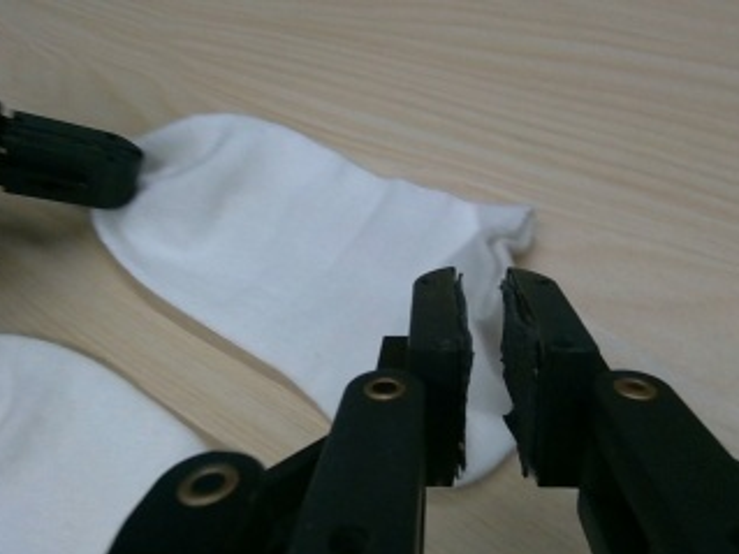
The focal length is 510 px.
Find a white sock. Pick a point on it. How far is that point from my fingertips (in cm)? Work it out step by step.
Where the fingertips would meet: pixel (476, 307), depth ≈ 11.2 cm
White sock: pixel (283, 242), depth ≈ 18.2 cm
Forward = object depth − fingertip depth = 18.2 − 11.2 = 7.0 cm
Right of the fingertips ≈ -6.4 cm
Down from the fingertips ≈ -1.9 cm
Straight-line distance = √(forward² + right² + down²) = √(7.0² + (-6.4)² + (-1.9)²) = 9.7 cm
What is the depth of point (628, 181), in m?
0.178
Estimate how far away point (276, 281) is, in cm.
17.4
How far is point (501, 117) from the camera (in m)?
0.203
